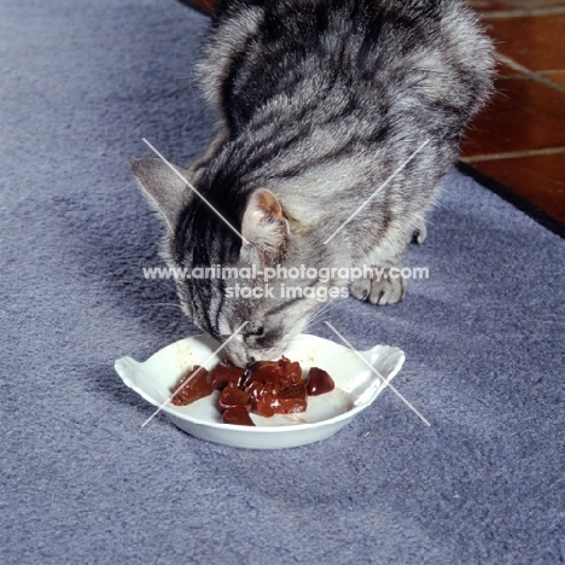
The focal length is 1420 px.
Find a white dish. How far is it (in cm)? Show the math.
Pixel: (277, 426)
Opposite edges: (127, 385), (390, 380)
Span in the image = sqrt((390 - 127)**2 + (385 - 380)**2) = 263 px
Actual span ~ 18.3 cm
Depth = focal length * actual span / span in the image = 1420 * 18.3 / 263 = 98.8 cm
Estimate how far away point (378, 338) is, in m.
1.103
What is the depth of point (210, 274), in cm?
95.5
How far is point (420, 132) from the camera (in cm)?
108.8
